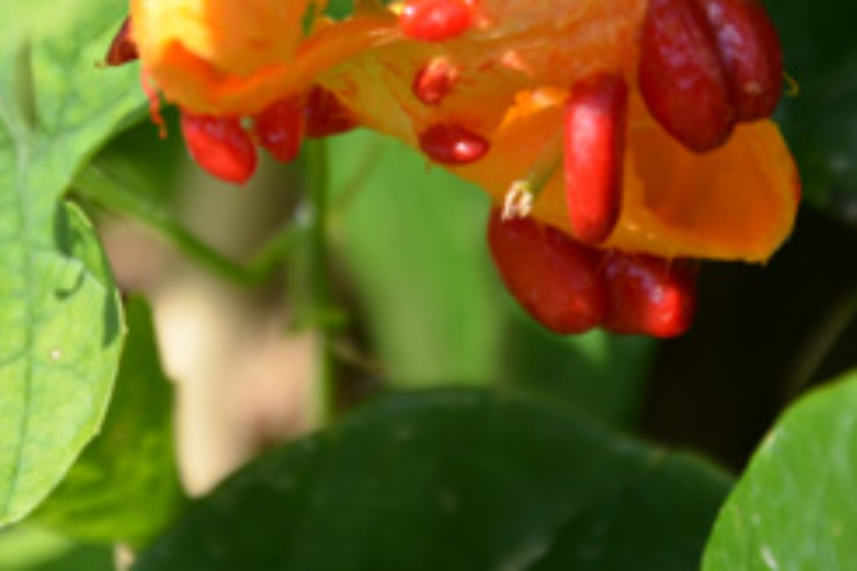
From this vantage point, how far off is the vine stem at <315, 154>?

25.8 cm

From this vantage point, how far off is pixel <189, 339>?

36.8 cm

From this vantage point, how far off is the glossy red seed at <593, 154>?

21.2 cm

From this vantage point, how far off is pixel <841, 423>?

21.8 cm

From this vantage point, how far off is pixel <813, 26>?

28.9 cm

